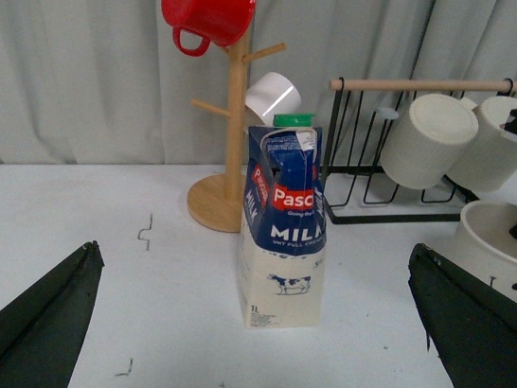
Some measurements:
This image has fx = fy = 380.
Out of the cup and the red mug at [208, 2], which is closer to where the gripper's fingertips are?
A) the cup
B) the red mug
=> B
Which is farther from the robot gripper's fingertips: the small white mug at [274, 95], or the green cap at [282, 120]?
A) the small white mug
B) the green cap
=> A
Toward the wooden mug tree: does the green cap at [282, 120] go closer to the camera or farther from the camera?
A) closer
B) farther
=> B
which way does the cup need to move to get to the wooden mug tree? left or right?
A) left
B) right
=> A
